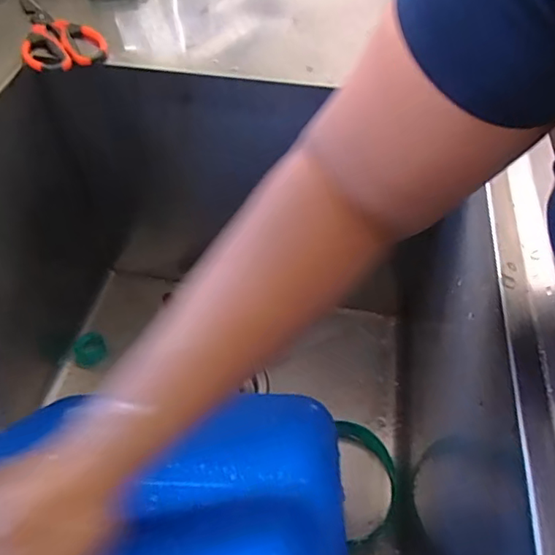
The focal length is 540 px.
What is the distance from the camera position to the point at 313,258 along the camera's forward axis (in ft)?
1.050

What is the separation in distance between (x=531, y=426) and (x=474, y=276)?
5.65 inches

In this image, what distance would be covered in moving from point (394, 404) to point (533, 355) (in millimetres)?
423

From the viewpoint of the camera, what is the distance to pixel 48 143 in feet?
2.356

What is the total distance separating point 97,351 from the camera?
2.508 feet

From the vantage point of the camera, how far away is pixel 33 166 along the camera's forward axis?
2.411 ft

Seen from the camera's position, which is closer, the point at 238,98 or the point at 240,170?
the point at 238,98

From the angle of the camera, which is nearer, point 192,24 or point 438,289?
point 192,24

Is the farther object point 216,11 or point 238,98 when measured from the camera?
point 216,11

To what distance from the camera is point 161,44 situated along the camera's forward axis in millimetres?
569

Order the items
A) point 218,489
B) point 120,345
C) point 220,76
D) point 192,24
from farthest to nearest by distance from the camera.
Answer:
point 120,345 → point 192,24 → point 220,76 → point 218,489

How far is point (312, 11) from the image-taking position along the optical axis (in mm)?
618

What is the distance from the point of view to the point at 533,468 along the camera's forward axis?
305 mm

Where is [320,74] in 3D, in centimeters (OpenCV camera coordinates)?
(4.3, -20.8, 53.6)

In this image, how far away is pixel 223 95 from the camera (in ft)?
1.795

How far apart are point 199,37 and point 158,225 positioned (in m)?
0.365

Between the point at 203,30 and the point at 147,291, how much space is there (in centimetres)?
39.5

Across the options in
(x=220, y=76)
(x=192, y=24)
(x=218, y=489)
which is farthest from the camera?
(x=192, y=24)

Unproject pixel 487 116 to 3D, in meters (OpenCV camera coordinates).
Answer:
(0.097, -0.075, 0.247)

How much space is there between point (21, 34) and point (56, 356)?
0.431m

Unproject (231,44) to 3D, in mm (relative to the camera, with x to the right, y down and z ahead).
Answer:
(-52, -259, 572)

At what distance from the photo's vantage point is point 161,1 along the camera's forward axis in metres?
0.645

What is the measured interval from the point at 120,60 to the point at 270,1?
0.214 meters
